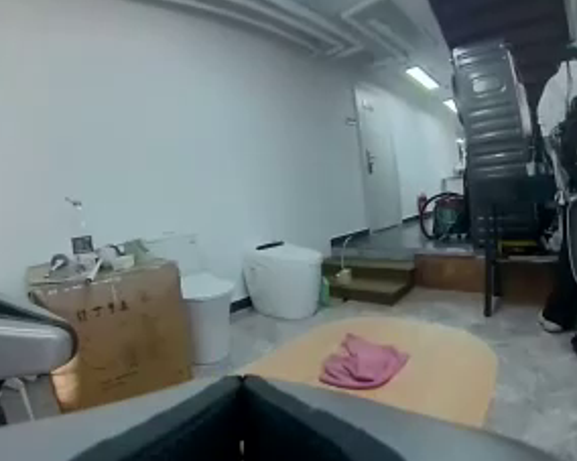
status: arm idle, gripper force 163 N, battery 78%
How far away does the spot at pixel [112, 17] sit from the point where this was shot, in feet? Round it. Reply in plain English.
The depth is 5 feet.

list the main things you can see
table, cloth, two toilets, box, steps, door

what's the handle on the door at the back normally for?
It's used to open and close the door.

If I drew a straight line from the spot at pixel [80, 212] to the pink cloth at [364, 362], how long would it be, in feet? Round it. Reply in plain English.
Approximately 4 feet.

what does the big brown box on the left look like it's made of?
cardboard

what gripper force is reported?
163 N

